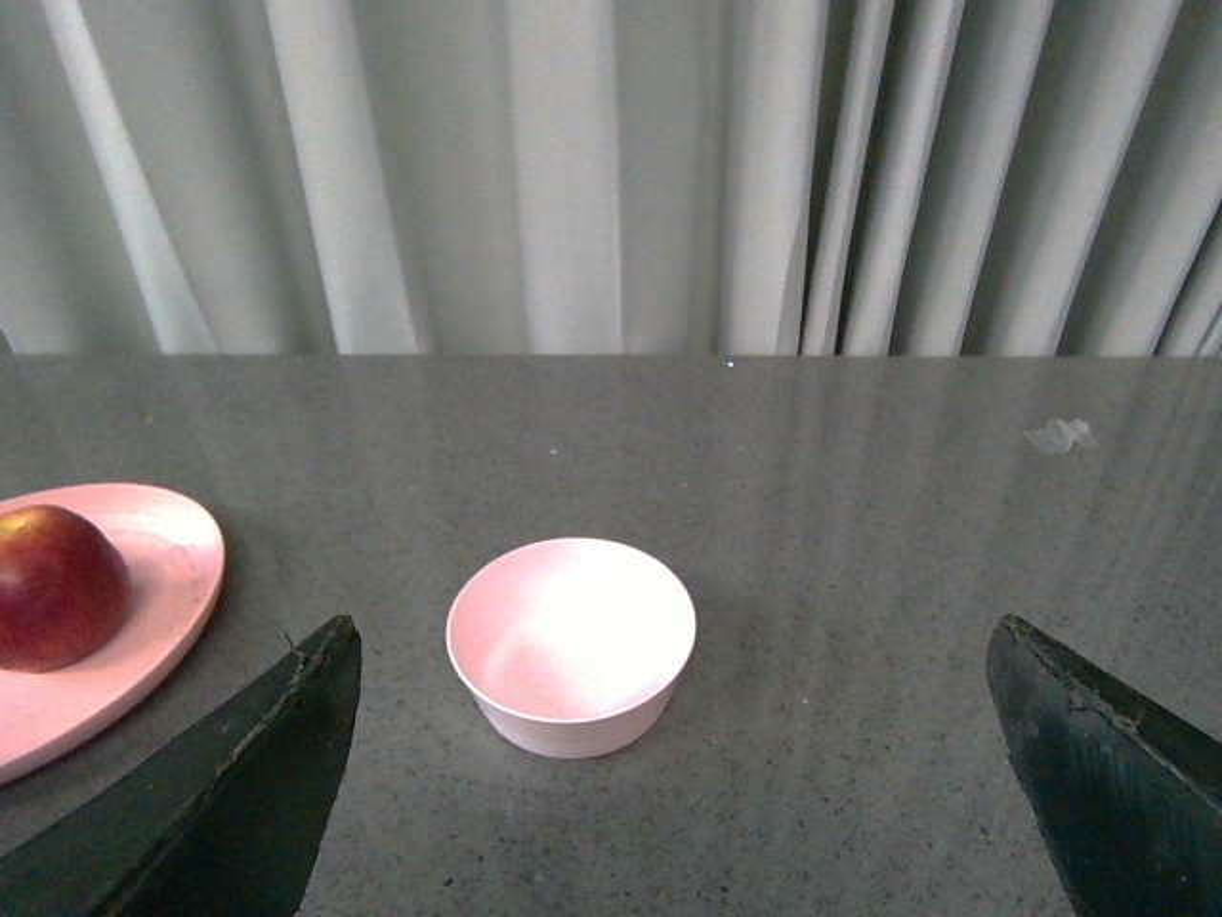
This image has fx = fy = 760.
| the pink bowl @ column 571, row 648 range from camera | 414 mm |
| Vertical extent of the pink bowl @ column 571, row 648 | 38 mm |
